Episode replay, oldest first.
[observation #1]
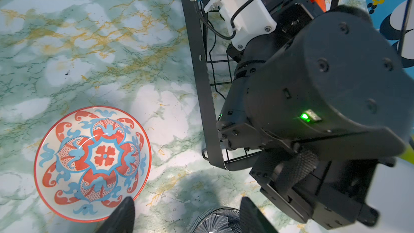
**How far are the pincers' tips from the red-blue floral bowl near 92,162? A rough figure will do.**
Roughly 8 inches.

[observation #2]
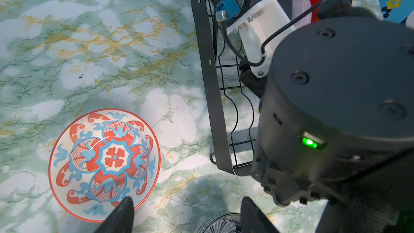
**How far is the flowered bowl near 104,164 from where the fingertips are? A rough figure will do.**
Roughly 8 inches.

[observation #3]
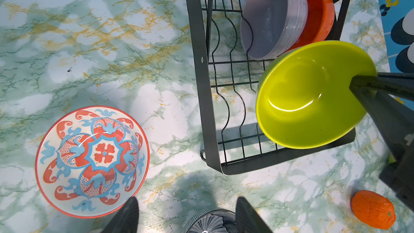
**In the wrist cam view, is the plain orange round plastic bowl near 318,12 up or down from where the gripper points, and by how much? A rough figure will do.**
Up: 4 inches.

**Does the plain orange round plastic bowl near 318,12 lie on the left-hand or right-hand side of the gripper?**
Right.

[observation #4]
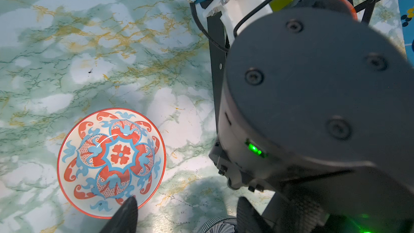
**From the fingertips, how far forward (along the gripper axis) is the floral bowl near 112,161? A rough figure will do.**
Roughly 5 inches.

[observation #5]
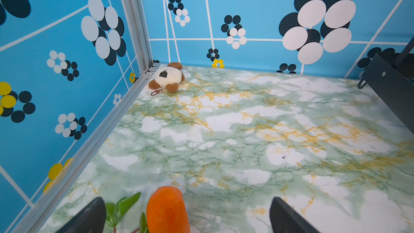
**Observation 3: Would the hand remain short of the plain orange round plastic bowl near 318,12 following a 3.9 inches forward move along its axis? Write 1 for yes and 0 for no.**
1

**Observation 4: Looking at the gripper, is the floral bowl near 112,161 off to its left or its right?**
Left.

